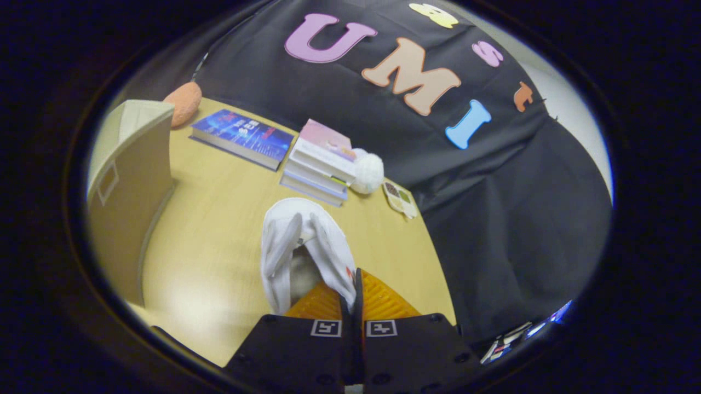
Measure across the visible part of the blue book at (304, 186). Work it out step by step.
Real size ≈ 16.4 cm
Edge pixels: (281, 179), (347, 199)
Apparent size = √((347 - 281)² + (199 - 179)²) = 69 px
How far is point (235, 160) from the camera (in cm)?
33.6
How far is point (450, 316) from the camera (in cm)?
33.8
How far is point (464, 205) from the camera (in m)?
0.95
